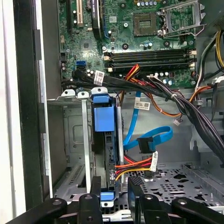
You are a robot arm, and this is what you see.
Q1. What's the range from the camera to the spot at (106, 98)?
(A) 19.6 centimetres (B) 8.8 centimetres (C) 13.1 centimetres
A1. (A)

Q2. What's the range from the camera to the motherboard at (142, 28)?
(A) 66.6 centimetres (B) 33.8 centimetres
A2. (B)

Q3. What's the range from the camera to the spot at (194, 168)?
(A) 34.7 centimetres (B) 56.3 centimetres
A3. (A)

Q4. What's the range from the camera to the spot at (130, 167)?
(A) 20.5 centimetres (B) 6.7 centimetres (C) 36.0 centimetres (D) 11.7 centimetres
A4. (A)

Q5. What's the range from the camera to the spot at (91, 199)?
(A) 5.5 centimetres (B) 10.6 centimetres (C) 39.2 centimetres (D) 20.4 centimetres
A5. (B)

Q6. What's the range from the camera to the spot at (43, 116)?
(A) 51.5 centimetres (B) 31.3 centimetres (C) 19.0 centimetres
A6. (C)

